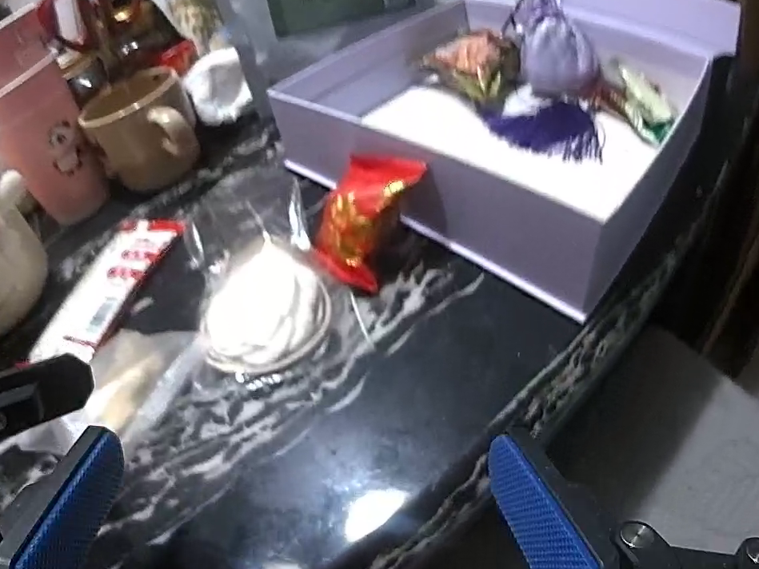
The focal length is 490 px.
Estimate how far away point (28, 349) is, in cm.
28.6
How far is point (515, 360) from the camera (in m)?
0.196
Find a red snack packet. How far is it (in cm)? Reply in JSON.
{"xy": [358, 216], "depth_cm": 22.7}
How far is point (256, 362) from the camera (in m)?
0.222
